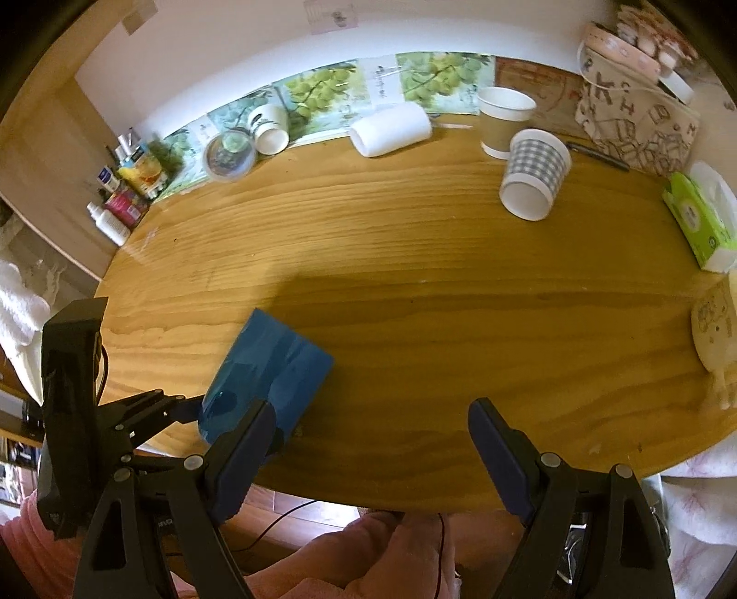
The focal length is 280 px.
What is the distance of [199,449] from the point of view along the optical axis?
0.217 m

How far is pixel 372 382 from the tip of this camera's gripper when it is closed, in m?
0.084

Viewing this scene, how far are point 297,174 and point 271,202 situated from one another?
0.056 meters

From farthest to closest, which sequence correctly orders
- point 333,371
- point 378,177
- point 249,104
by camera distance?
point 249,104, point 378,177, point 333,371

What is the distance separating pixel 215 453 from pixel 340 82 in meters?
0.514

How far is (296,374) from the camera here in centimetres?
18.1

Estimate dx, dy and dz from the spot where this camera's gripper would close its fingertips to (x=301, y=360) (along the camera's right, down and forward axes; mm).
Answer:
(-48, -14, 54)

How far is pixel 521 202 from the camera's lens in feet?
0.742

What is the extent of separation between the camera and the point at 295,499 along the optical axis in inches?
33.33

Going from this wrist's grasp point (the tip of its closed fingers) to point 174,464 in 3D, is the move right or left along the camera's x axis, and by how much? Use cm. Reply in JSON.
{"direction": "left", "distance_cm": 6.4}

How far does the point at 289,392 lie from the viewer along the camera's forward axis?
17.8 centimetres

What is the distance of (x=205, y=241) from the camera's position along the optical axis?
12.91 inches

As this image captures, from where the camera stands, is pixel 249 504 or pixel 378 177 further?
pixel 249 504

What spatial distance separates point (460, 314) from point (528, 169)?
5.92 inches

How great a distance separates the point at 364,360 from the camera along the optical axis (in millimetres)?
221

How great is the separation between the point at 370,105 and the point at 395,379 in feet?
1.484

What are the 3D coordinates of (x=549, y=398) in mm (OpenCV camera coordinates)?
(133, 55, 180)

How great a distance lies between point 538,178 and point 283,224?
27.2 cm

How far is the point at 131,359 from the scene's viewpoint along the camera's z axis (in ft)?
0.921

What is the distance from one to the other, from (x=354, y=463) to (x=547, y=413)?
149mm

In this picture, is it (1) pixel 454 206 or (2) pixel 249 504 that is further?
(2) pixel 249 504

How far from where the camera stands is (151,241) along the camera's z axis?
0.378 meters

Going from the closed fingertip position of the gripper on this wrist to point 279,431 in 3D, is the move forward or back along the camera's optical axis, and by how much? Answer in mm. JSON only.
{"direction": "forward", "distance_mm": 38}

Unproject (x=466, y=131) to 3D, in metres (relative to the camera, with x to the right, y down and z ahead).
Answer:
(0.133, -0.276, 0.320)

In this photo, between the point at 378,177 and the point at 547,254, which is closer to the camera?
the point at 547,254

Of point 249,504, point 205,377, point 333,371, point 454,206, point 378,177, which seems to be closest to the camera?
point 333,371

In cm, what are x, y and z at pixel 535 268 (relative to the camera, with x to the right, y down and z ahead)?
(14.6, -5.1, 22.3)
